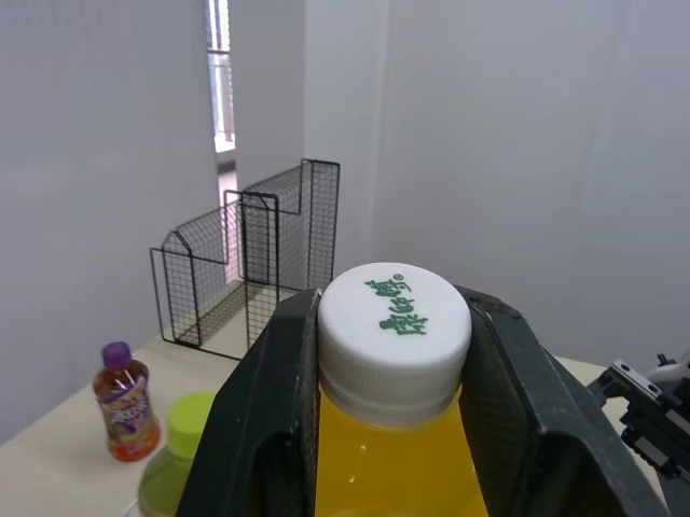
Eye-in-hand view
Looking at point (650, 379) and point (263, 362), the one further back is point (650, 379).
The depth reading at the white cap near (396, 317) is 8.3 cm.
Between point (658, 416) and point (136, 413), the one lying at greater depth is point (136, 413).
